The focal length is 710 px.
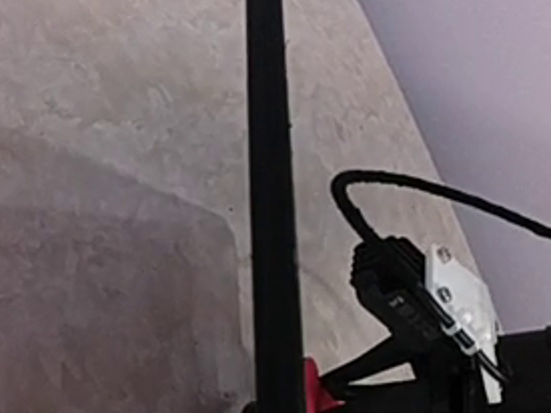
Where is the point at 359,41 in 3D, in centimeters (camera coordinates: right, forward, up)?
(8.9, 74.5, 17.8)

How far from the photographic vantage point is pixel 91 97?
405 mm

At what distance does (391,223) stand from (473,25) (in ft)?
1.012

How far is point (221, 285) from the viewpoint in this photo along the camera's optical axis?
1.407 ft

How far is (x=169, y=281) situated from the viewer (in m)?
0.396

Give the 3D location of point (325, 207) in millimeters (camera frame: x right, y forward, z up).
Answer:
(39, 557, -1)

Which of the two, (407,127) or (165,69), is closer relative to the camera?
(165,69)

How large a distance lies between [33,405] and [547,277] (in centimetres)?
63.1

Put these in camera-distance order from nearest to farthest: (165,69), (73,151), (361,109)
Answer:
(73,151) < (165,69) < (361,109)

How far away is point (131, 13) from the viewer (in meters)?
0.466

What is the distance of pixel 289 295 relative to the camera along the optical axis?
8.6cm

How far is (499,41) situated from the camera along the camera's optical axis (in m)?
0.780

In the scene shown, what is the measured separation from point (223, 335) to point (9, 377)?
146 mm

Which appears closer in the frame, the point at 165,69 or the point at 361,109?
the point at 165,69

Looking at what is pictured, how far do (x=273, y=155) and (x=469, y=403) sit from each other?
27.0 centimetres

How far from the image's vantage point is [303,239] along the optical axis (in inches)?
20.33

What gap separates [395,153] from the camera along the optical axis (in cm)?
70.1

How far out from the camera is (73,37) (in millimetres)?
413

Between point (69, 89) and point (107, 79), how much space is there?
0.034 m

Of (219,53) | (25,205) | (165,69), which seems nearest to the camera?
(25,205)

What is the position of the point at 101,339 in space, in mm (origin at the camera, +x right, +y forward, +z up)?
(-87, 342, -66)

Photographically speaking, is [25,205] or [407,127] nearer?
[25,205]

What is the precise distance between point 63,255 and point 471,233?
1.879ft
